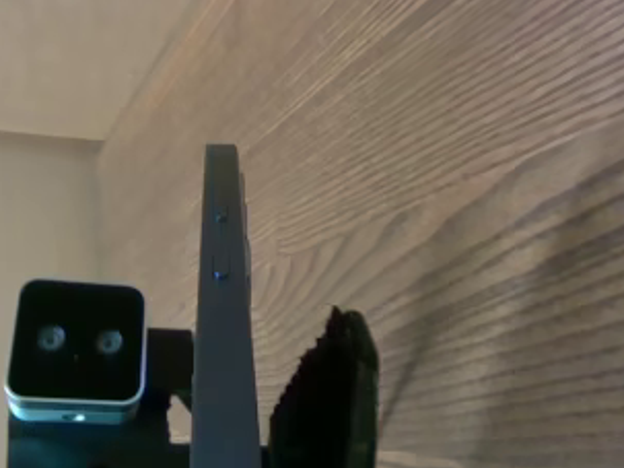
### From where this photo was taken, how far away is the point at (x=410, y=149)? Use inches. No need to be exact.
13

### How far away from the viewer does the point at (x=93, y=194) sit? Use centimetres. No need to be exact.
94

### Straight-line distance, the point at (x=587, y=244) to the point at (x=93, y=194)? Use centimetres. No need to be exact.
81

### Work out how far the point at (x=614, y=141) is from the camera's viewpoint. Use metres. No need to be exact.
0.24

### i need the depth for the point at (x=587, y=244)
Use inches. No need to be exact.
10

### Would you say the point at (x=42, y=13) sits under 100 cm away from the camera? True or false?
True

